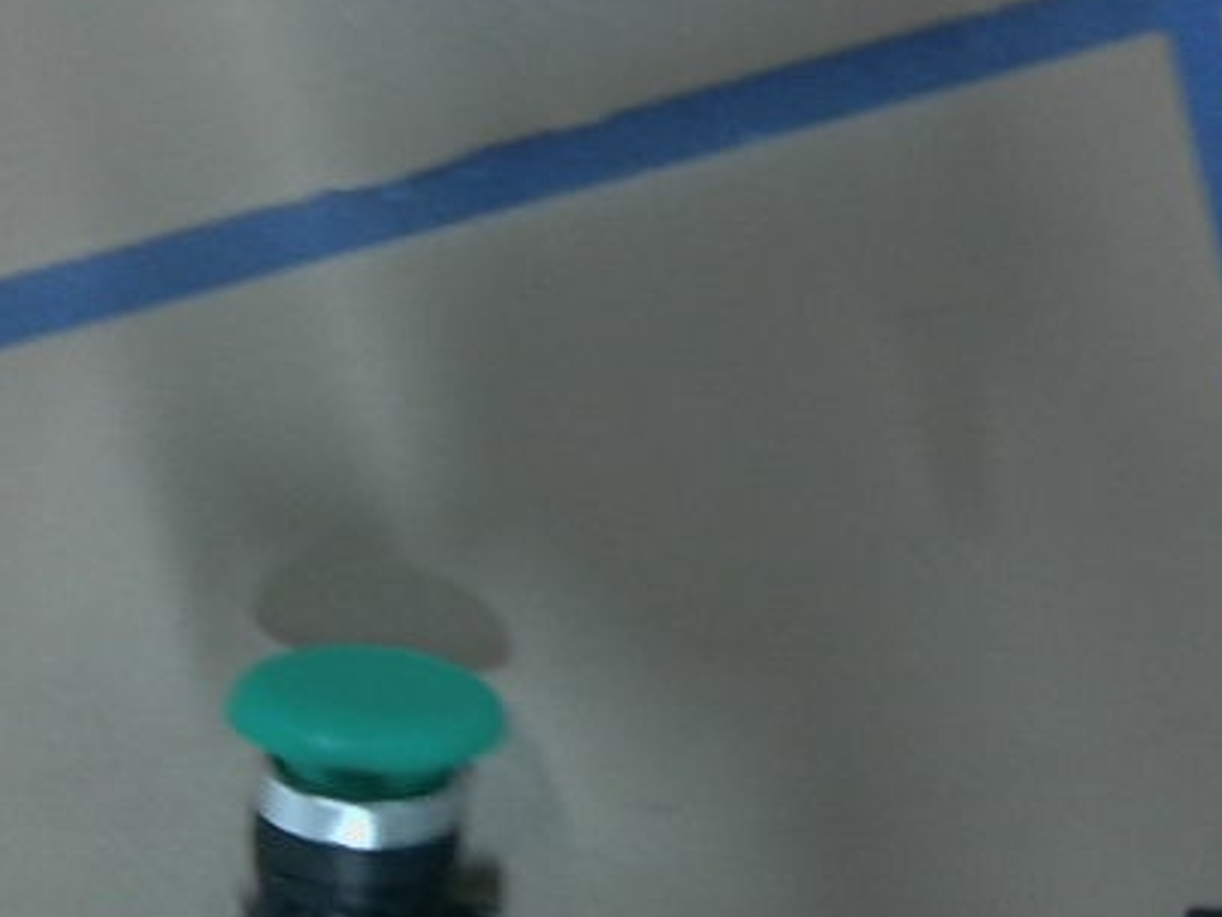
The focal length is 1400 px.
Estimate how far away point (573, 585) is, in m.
0.218
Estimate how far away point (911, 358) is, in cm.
21.8
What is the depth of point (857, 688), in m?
0.220
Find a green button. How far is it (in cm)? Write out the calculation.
Position in the image: (370, 724)
Opposite edges: (234, 723), (503, 723)
Span in pixels = 503 − 234 = 269 px
Real span ≈ 3.6 cm
Distance from the camera = focal length × real span / span in pixels = 1400 × 3.6 / 269 = 18.7 cm
